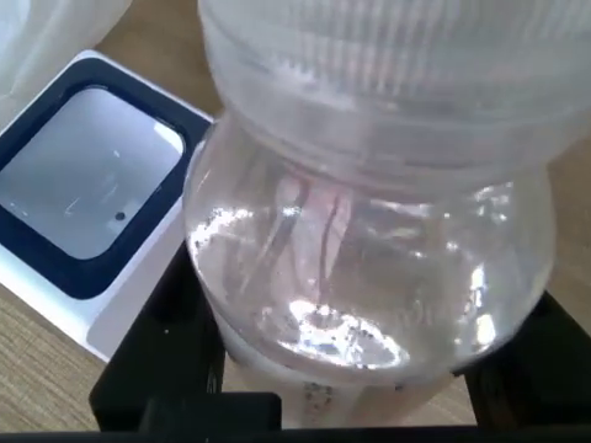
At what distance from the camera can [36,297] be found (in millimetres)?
162

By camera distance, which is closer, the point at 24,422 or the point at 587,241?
the point at 24,422

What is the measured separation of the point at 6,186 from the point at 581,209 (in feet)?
1.063

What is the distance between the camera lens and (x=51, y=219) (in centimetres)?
17.4

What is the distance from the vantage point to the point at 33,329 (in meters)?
0.205

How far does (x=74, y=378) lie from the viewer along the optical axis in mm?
196

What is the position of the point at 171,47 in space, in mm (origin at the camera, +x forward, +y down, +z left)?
(278, -122, 86)

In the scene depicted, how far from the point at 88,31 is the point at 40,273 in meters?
0.172

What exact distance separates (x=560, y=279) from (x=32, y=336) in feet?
0.967

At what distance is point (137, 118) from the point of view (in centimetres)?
20.2

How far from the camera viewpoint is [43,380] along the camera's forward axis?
195mm

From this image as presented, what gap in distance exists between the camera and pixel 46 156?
188 mm

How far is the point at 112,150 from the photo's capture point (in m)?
0.194

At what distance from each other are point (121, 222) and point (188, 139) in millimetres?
52

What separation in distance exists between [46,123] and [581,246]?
12.22 inches

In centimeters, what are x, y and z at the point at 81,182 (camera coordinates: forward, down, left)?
(18.5, -1.8, 9.9)

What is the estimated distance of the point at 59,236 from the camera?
0.172 meters

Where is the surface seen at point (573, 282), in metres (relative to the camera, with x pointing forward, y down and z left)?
(0.235, 0.036, -0.164)

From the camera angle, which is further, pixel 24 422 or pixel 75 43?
pixel 75 43

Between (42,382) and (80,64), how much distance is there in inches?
6.47
